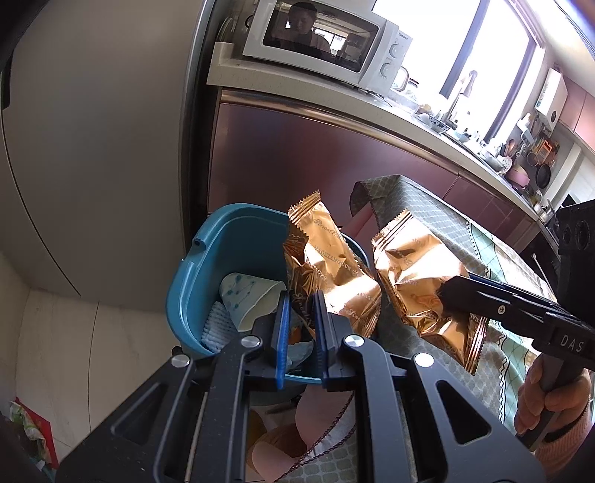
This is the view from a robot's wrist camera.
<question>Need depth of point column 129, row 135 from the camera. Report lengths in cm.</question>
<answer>31.3</answer>
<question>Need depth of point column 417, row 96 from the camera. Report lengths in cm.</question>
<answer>87.9</answer>
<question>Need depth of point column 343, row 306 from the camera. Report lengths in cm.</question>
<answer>13.2</answer>
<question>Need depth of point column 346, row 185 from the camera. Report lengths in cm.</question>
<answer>61.9</answer>
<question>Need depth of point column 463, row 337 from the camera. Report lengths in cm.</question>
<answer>11.1</answer>
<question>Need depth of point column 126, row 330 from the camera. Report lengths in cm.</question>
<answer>68.7</answer>
